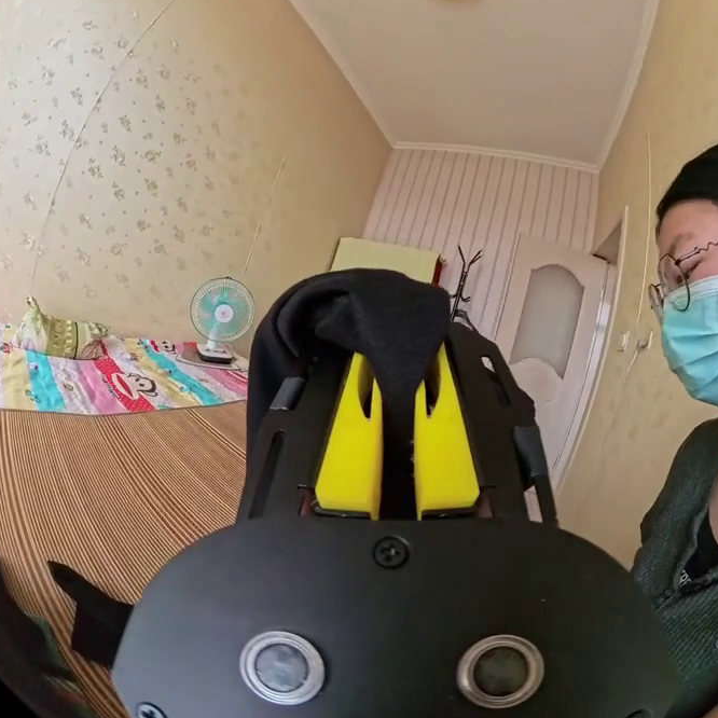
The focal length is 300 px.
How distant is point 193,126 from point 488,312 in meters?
2.623

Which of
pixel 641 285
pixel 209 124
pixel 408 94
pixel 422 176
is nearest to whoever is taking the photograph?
pixel 641 285

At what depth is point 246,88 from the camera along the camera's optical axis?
1.461m

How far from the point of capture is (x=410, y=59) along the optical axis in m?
1.715

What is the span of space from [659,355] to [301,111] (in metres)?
2.802

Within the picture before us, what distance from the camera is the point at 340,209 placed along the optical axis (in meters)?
2.761

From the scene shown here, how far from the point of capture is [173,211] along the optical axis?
1.501 m

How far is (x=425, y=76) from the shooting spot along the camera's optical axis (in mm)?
1865

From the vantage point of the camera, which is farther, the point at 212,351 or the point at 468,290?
the point at 468,290

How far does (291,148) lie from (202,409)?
2.021 meters

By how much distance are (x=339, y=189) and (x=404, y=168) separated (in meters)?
0.915

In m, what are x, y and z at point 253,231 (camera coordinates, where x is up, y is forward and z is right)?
(0.905, 2.060, -0.799)

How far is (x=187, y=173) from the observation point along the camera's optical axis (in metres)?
1.462

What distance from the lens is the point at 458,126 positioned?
2409mm

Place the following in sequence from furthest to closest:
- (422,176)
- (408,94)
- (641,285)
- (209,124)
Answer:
1. (422,176)
2. (408,94)
3. (209,124)
4. (641,285)

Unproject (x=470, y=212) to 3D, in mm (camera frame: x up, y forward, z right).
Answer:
(1411, 2596, 1067)

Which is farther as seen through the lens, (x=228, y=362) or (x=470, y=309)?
(x=470, y=309)

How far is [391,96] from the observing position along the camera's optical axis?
226.4cm

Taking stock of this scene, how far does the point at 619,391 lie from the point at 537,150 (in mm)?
2675

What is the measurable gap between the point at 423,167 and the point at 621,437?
10.307 ft

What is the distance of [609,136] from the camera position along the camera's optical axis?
1595 mm

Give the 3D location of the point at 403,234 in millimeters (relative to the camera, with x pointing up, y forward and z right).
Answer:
(1258, 2898, 436)

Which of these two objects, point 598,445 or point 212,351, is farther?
point 212,351
